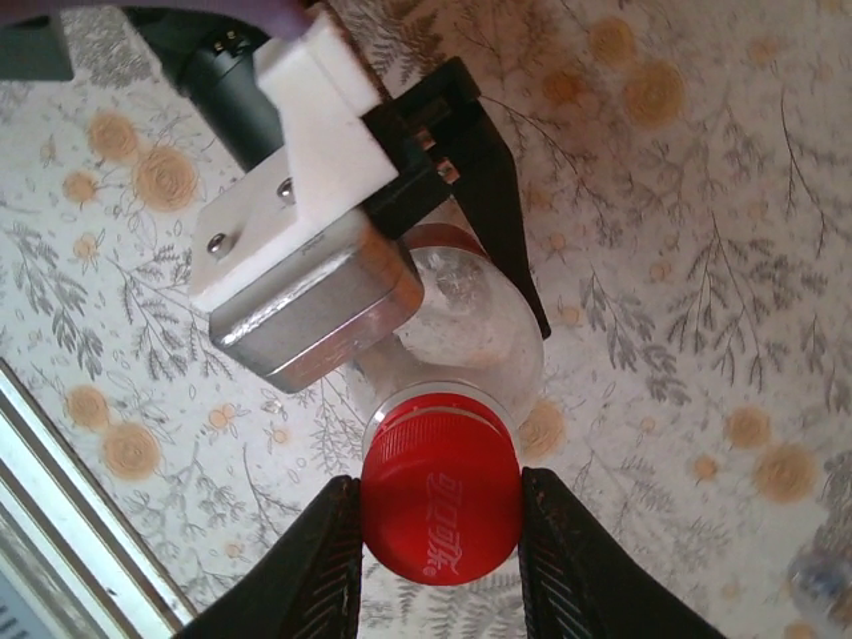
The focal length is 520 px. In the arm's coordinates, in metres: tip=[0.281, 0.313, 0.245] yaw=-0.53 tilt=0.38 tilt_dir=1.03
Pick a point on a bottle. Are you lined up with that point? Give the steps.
Bottle: at (445, 392)
Spot straight below the gripper: (438, 497)
Gap right in the image ≈ 0.002 m
Gap up in the image ≈ 0.016 m
Image right, in the arm's axes = (cos(yaw), sin(yaw)) = (cos(-0.53), sin(-0.53)) = (0.863, -0.506)
Image up, in the arm's axes = (-sin(yaw), cos(yaw)) = (0.506, 0.863)
Move = gap right · image right + gap up · image up = 0.002 · (0.863, -0.506) + 0.016 · (0.506, 0.863) = (0.010, 0.013) m
Goal = tip + move = (0.281, 0.313) + (0.010, 0.013) = (0.291, 0.326) m
Distance to move = √(0.010² + 0.013²) = 0.016 m
Lined up (within 0.02 m)? 0.016 < 0.02, so yes
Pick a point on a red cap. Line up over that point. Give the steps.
Red cap: at (442, 513)
Spot straight below the gripper: (438, 497)
Gap right in the image ≈ 0.001 m
Gap up in the image ≈ -0.001 m
Image right, in the arm's axes = (cos(yaw), sin(yaw)) = (cos(-0.53), sin(-0.53)) = (0.863, -0.506)
Image up, in the arm's axes = (-sin(yaw), cos(yaw)) = (0.506, 0.863)
Move = gap right · image right + gap up · image up = 0.001 · (0.863, -0.506) + (-0.001) · (0.506, 0.863) = (0.000, -0.001) m
Goal = tip + move = (0.281, 0.313) + (0.000, -0.001) = (0.281, 0.312) m
Distance to move = √(0.000² + (-0.001)²) = 0.001 m
Already lined up (within 0.02 m)? 0.001 < 0.02, so yes
